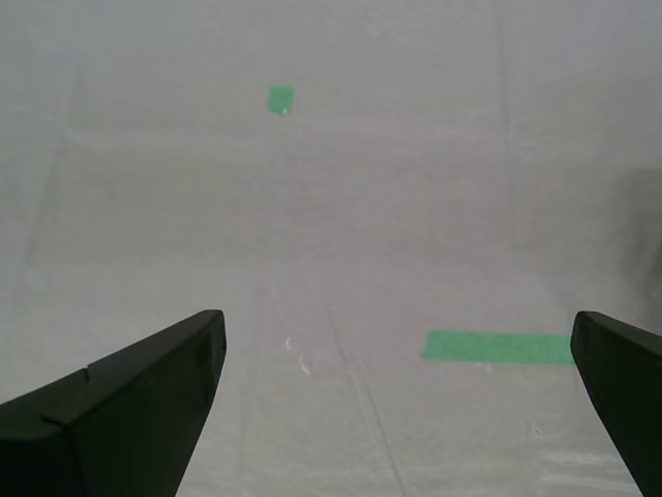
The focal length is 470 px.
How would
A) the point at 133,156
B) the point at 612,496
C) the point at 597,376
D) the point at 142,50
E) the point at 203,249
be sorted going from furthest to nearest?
the point at 142,50 > the point at 133,156 > the point at 203,249 > the point at 612,496 > the point at 597,376

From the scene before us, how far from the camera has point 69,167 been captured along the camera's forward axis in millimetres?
364

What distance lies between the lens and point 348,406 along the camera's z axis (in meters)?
0.289

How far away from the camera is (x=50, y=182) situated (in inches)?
14.20

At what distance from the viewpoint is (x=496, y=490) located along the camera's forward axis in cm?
26.6

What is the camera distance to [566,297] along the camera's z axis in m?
0.300

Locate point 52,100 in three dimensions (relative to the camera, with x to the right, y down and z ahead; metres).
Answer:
(-0.225, -0.120, 0.387)

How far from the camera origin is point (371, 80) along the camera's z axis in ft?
1.209

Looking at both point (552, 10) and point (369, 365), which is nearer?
point (369, 365)

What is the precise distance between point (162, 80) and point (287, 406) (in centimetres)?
27.6

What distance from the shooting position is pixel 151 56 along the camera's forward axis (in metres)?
0.394

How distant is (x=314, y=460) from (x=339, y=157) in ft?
0.683

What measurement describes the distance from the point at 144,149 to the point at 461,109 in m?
0.245

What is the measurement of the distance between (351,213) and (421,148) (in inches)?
2.91

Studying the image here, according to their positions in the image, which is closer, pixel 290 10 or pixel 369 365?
pixel 369 365

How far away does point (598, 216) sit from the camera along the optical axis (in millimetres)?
317

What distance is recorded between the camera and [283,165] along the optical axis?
349 millimetres

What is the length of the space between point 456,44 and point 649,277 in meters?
0.229

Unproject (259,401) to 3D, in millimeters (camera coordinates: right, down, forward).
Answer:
(-45, 96, 294)

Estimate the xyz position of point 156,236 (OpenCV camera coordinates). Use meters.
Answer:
(-0.124, -0.009, 0.338)

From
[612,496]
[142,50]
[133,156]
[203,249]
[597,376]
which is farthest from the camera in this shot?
[142,50]

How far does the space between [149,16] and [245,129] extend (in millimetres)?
150

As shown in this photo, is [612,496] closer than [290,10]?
Yes
